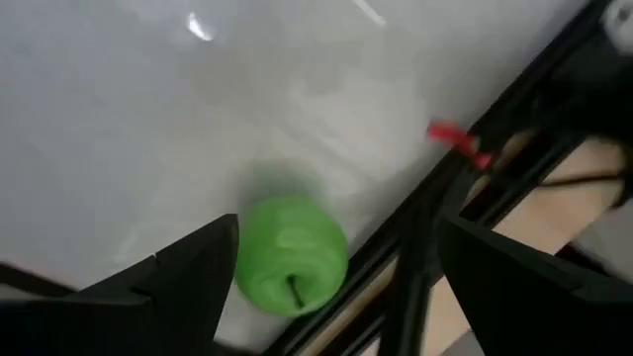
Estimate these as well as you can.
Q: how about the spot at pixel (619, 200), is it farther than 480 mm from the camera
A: No
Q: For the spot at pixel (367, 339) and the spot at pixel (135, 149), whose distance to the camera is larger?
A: The spot at pixel (367, 339)
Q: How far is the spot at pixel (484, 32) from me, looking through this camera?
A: 213 mm
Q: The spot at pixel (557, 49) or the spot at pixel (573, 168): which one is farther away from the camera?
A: The spot at pixel (573, 168)
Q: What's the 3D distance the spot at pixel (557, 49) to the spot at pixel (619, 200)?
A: 156 mm
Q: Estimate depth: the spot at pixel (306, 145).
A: 235 mm
